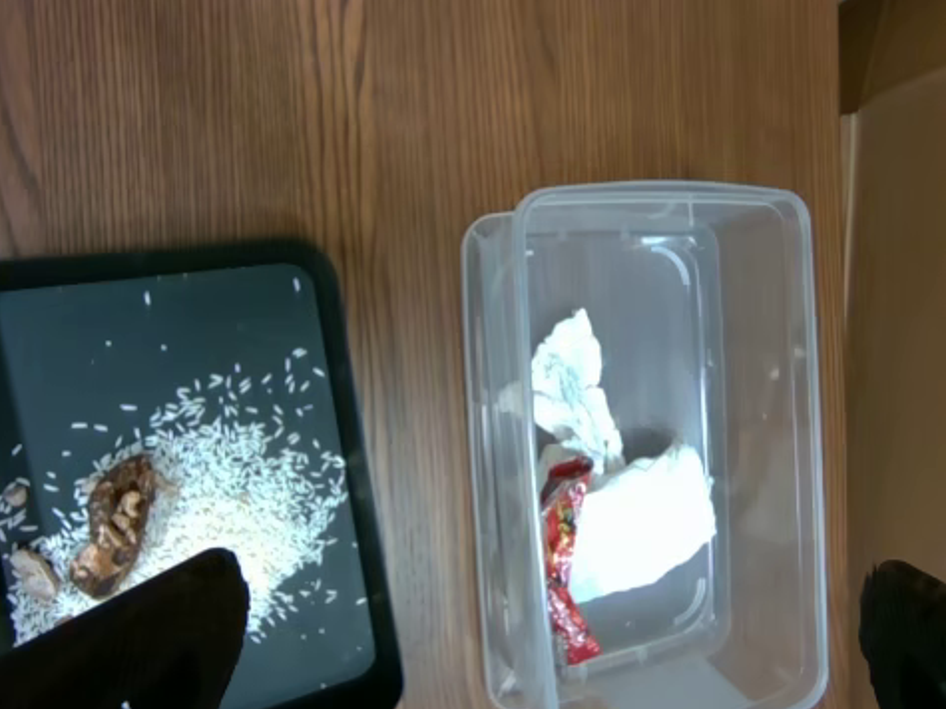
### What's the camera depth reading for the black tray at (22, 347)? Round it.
Its depth is about 32cm.

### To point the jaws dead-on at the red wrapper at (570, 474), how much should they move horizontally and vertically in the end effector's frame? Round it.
Shift 1cm to the right and 16cm down.

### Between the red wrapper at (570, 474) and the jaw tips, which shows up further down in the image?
In the image, the jaw tips appear further down.

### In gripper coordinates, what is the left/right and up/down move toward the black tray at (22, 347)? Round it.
You'd move 26cm to the left and 6cm down.

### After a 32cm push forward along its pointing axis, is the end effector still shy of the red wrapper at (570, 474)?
No.

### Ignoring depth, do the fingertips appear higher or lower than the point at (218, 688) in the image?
In the image, the fingertips appear higher than the point at (218, 688).

